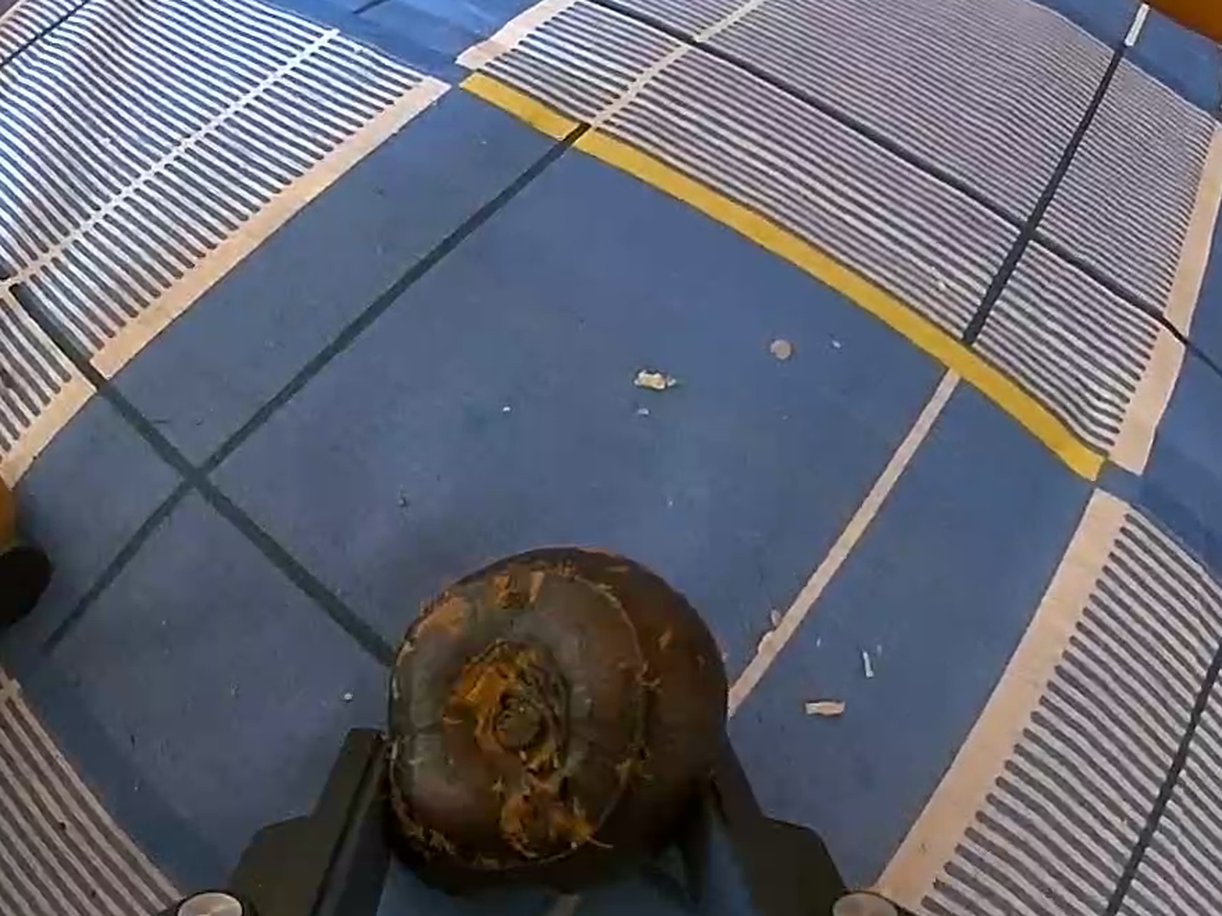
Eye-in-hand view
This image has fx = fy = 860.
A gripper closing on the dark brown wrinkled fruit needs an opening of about 4.3 centimeters.
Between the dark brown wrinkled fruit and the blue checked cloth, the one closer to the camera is the dark brown wrinkled fruit.
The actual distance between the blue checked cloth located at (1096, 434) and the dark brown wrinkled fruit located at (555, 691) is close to 12.0 centimeters.
